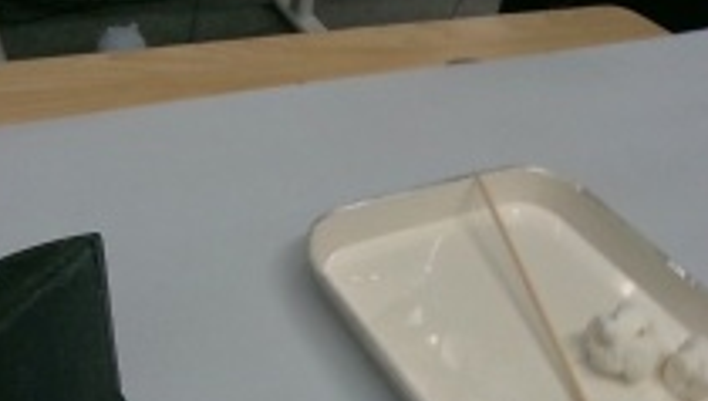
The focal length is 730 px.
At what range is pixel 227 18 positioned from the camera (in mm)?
1903

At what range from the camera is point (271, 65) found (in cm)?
48.1

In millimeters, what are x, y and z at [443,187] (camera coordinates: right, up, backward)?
(42, 6, -341)

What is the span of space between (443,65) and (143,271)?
0.263 metres

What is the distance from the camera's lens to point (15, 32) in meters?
1.687

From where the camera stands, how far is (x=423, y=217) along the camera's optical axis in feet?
1.112

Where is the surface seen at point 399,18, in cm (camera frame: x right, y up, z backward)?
(13.4, 52.0, -212.0)

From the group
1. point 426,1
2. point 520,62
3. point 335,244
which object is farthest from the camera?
point 426,1

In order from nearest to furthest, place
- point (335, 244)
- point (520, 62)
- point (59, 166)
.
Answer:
point (335, 244), point (59, 166), point (520, 62)

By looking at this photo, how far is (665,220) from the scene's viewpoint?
1.241 feet

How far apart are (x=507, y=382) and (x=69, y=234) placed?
18.6cm

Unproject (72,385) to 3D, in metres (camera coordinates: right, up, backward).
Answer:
(-0.030, -0.020, -0.078)

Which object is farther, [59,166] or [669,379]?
[59,166]

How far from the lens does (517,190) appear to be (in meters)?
0.363

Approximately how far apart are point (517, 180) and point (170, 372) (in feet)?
0.631

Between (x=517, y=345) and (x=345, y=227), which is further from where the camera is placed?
(x=345, y=227)

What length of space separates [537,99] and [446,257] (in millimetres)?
183

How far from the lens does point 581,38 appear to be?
1.948 ft

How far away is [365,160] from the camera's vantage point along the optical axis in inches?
14.97

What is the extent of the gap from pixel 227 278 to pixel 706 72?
1.385 ft

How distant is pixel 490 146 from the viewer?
41.1 centimetres

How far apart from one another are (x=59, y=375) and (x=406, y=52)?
0.466 m
